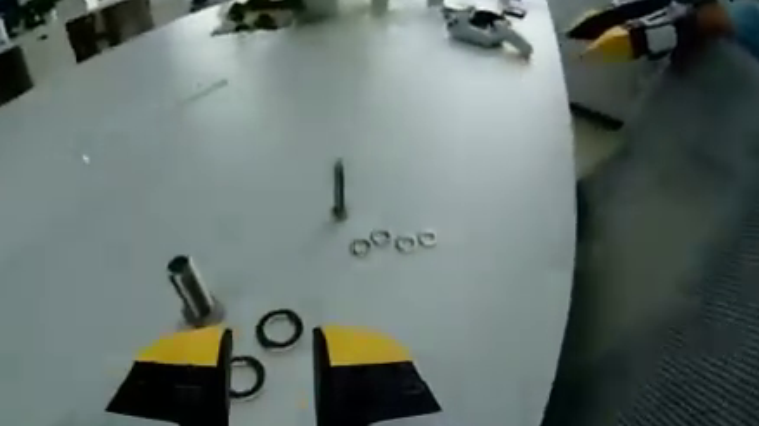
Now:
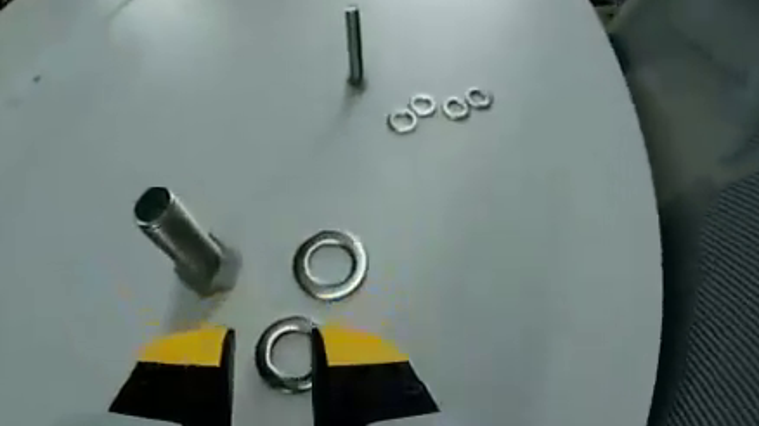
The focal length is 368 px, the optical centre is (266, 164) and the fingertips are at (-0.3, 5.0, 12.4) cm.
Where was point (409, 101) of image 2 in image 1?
[373, 231]
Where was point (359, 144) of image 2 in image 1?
[328, 258]
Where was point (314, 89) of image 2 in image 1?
[308, 208]
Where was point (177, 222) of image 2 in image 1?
[190, 280]
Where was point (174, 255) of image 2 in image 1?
[185, 299]
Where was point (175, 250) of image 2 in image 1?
[187, 296]
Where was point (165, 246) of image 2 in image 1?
[181, 293]
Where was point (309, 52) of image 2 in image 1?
[315, 176]
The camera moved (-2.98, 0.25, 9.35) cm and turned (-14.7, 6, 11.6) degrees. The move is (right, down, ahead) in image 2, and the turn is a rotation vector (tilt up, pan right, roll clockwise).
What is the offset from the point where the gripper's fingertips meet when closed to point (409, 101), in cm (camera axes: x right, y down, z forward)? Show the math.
Same point in image 1: (373, 231)
Lens distortion: small
With the camera's turn undone = (373, 231) rotated by (14.7, -6, -11.6) degrees = (333, 118)
Shift in x = 333 - 409 = -76 px
Pixels from centre = 333 - 266 = 67 px
Depth = (focal length * move right - pixels from centre * move ahead) / shift = (368 * (-2.98) - 67 * 9.35) / (-76) = (-1096.64 - 626.45) / (-76) = -1723.09 / (-76) = 22.7 cm
Right of the camera ~ 9.5 cm
Down from the camera ~ -4.2 cm
Offset = (right, down, depth) - fingertips = (9.5, -4.2, 22.7) - (-0.3, 5.0, 12.4) = (9.8, -9.2, 10.3) cm
Would closing now pinch that exact spot? no
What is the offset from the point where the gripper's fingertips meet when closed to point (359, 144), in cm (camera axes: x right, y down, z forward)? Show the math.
Same point in image 1: (328, 258)
Lens distortion: small
With the camera's turn undone = (328, 258) rotated by (14.7, -6, -11.6) degrees = (295, 152)
Shift in x = 295 - 359 = -64 px
Pixels from centre = 295 - 266 = 29 px
Depth = (focal length * move right - pixels from centre * move ahead) / shift = (368 * (-2.98) - 29 * 9.35) / (-64) = (-1096.64 - 271.15) / (-64) = -1367.79 / (-64) = 21.4 cm
Right of the camera = (x - centre x) * depth / focal length = (359 - 266) * 21.4 / 368 = 5.4 cm
Down from the camera = (y - centre y) * depth / focal length = (144 - 164) * 21.4 / 368 = -1.2 cm
Offset = (right, down, depth) - fingertips = (5.4, -1.2, 21.4) - (-0.3, 5.0, 12.4) = (5.7, -6.2, 9.0) cm
Would closing now pinch that exact spot? no
